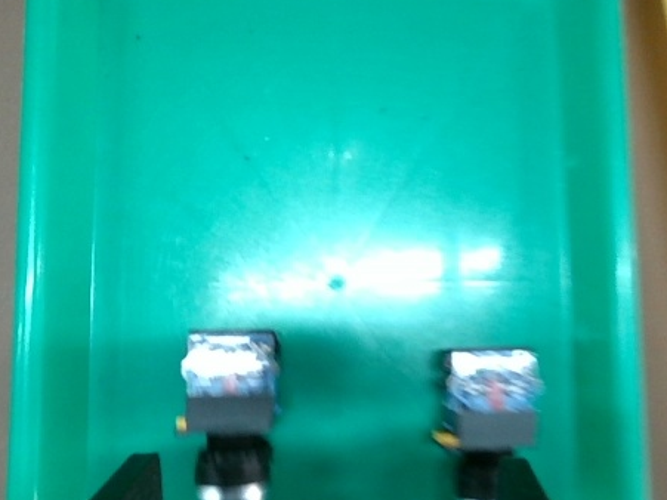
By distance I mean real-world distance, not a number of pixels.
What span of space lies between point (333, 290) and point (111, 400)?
10.7cm

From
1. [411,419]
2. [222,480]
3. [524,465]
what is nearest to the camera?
[524,465]

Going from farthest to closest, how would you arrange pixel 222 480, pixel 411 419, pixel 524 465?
1. pixel 411 419
2. pixel 222 480
3. pixel 524 465

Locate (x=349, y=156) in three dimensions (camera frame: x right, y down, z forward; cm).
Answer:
(0.8, -4.3, 26.4)

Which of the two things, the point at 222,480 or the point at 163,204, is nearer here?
the point at 222,480

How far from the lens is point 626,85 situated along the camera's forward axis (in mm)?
268

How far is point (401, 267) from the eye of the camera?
0.846 ft

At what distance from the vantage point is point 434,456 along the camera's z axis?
0.25 meters

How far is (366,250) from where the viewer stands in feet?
0.85

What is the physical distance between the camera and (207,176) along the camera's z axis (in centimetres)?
26.2

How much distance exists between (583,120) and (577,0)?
5.6cm

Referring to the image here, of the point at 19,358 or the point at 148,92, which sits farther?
the point at 148,92

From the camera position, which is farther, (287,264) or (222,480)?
(287,264)

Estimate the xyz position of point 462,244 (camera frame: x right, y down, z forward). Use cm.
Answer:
(5.9, -0.2, 25.9)

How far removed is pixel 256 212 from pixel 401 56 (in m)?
0.10

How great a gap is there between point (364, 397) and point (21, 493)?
0.456 ft

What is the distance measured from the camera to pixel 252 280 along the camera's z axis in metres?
0.26

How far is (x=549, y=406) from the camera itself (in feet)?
0.82

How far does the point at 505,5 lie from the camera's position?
0.895 ft

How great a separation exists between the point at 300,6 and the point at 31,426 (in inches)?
8.43

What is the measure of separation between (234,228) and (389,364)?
0.09 meters

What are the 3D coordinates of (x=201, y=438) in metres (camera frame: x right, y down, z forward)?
(-0.057, 0.082, 0.251)

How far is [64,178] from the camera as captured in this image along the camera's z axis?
24.6 cm
